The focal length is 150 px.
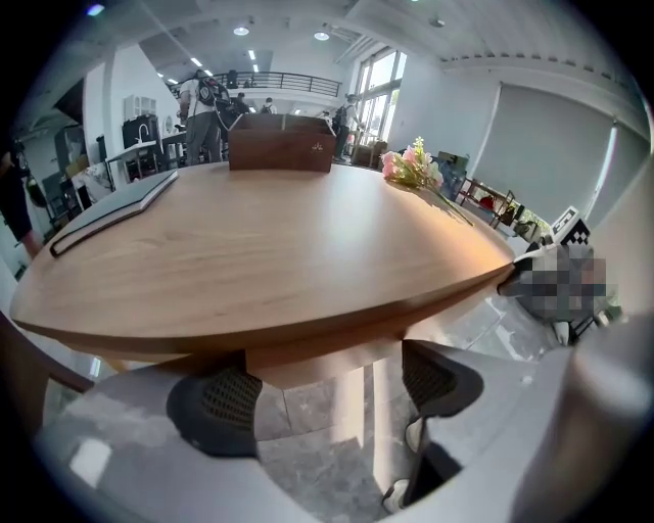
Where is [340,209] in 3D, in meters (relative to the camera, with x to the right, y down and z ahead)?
(0.006, -0.040, 0.105)

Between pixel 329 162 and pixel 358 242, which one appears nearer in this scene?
pixel 358 242

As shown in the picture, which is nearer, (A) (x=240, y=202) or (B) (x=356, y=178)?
(A) (x=240, y=202)

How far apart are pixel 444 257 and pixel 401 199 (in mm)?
139

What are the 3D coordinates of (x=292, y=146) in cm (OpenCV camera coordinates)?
(-7.1, -21.1, 22.7)

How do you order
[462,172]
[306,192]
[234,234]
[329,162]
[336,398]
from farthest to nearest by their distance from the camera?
[462,172] → [336,398] → [329,162] → [306,192] → [234,234]

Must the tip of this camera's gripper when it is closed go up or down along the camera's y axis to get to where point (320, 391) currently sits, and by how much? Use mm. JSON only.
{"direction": "down", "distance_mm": 290}

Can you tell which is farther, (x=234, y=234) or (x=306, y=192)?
(x=306, y=192)

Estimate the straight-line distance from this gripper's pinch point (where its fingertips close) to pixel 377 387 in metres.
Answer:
0.422

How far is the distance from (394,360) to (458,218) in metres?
0.455

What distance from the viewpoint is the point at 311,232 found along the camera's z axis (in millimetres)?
87

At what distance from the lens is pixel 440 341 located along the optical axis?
0.506 m

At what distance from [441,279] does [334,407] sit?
1.477 feet

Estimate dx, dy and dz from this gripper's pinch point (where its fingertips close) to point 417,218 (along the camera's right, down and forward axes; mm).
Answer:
(78, -103, 33)

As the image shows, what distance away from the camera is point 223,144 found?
6.366ft

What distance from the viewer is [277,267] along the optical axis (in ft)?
0.203

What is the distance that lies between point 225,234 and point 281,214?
0.037m

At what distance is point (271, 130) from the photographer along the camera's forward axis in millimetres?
199

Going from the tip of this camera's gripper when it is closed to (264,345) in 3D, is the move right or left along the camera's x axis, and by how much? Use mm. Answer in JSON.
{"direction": "left", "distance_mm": 31}

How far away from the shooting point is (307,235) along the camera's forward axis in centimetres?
8.4

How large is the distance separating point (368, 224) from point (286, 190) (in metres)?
0.075

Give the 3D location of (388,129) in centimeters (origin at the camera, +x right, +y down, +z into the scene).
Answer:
(131.3, -322.8, 279.4)

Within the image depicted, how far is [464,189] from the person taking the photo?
5.793 ft

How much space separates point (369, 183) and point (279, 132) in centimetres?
18.0

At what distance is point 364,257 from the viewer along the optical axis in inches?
2.99

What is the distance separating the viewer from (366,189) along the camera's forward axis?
0.201 meters

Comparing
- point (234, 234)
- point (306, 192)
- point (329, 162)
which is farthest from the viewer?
point (329, 162)
